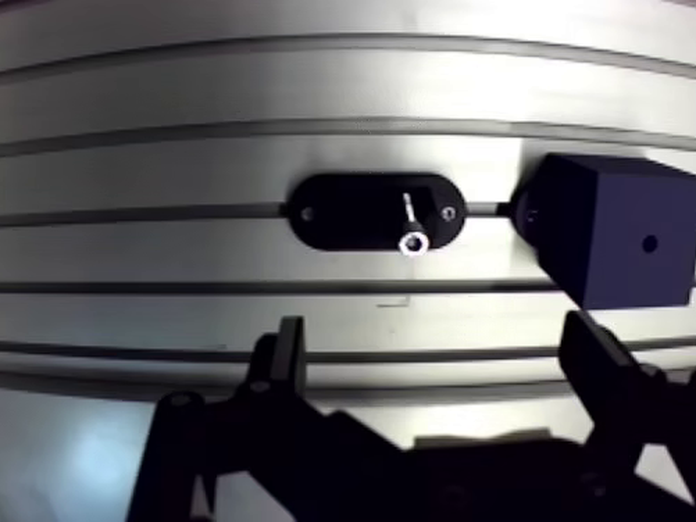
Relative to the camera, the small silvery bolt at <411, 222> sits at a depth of 11 inches.
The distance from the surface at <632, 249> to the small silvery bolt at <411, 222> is 5 inches.
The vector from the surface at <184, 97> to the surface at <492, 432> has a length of 12 inches.
